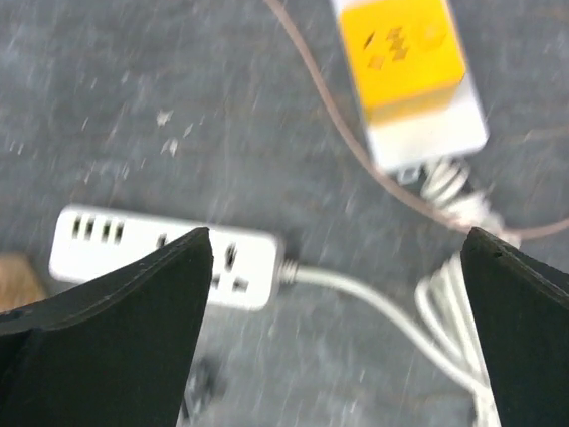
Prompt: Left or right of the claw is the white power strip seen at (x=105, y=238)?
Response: left

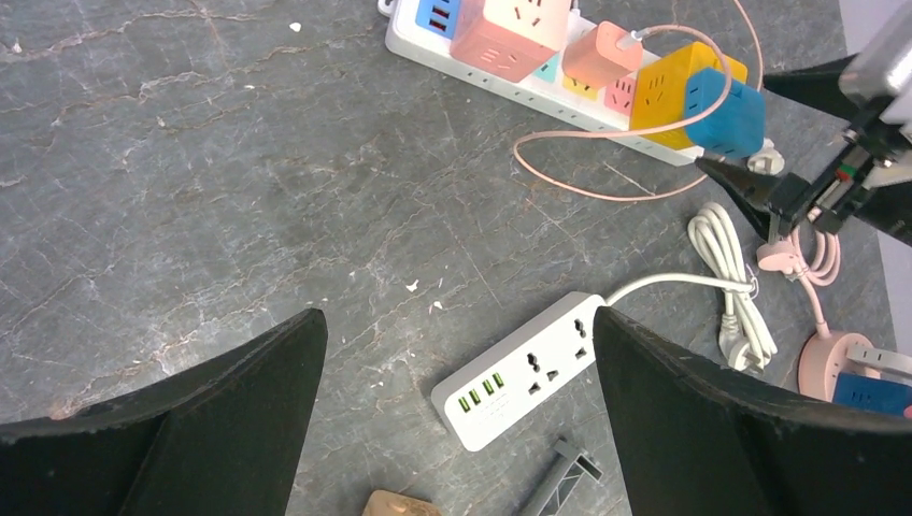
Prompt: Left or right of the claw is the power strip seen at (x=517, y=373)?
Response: right

